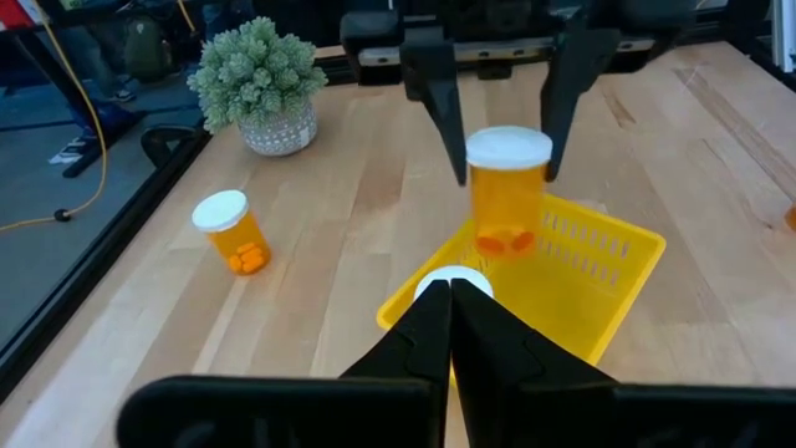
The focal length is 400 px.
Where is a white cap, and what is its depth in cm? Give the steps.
Pixel: (506, 148)
Endpoints: (467, 148), (551, 148)
Size in the image = 551 - 467 = 84 px
True size ≈ 4.3 cm
Distance from the camera = focal length × true size / size in the image = 400 × 4.3 / 84 = 20.5 cm
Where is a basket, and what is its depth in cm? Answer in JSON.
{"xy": [570, 288], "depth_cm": 29.1}
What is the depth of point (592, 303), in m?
0.280
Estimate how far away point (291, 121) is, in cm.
44.8
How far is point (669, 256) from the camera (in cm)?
30.0
